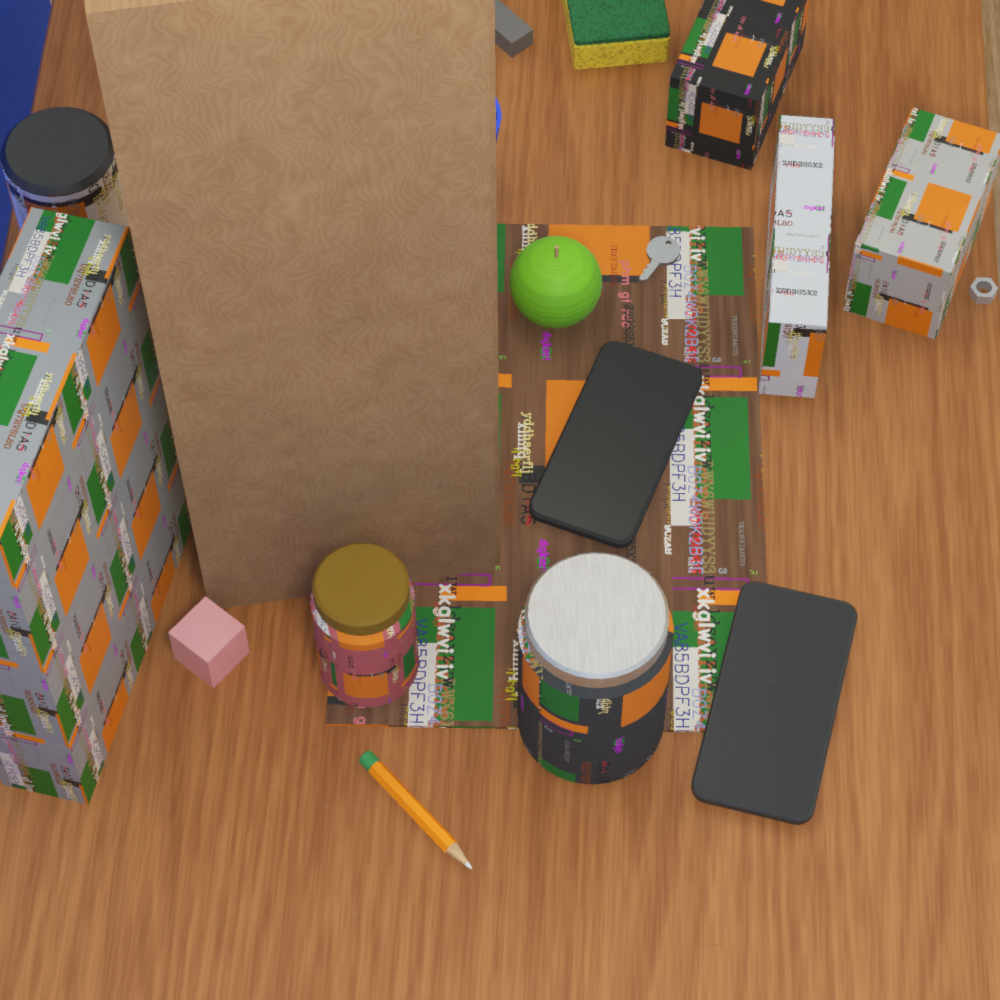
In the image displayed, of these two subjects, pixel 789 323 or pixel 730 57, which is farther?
pixel 730 57

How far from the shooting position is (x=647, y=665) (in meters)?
1.421

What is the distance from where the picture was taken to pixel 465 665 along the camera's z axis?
1.567 metres

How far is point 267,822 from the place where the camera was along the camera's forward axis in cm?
151.5

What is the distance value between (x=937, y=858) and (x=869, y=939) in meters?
0.067

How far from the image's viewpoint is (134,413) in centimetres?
144.2

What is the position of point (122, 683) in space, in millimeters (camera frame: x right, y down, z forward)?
(-227, 111, 1538)

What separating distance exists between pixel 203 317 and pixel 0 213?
115.7 cm

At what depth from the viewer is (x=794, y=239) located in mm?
1636

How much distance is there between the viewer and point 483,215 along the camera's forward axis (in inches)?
51.08

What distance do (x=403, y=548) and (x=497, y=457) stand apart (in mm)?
101

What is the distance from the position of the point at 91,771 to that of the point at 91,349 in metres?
0.296

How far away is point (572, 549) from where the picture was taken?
1.610m

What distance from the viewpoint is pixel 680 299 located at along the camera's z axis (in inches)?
67.41

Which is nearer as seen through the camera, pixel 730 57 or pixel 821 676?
pixel 821 676

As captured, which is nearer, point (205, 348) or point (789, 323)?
point (205, 348)

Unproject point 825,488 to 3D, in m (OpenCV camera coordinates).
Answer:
(0.209, -0.007, 1.636)
